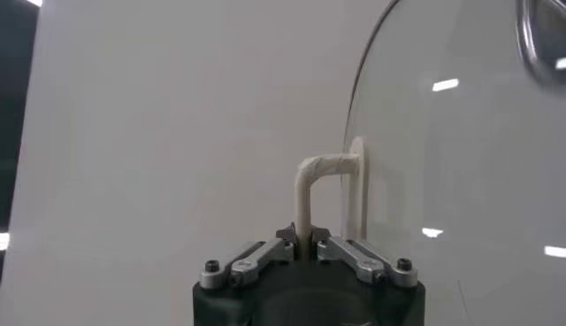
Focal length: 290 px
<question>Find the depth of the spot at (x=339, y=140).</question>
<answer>0.526 m or so.</answer>
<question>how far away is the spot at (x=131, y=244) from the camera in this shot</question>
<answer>It's 0.622 m away.</answer>
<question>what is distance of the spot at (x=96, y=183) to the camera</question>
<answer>Somewhere near 0.658 m.</answer>
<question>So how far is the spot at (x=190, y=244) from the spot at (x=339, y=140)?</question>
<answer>0.358 m or so.</answer>
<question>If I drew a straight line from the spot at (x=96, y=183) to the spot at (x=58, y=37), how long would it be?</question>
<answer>Best guess: 0.400 m.</answer>
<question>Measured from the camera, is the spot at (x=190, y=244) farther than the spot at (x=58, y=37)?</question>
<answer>No</answer>
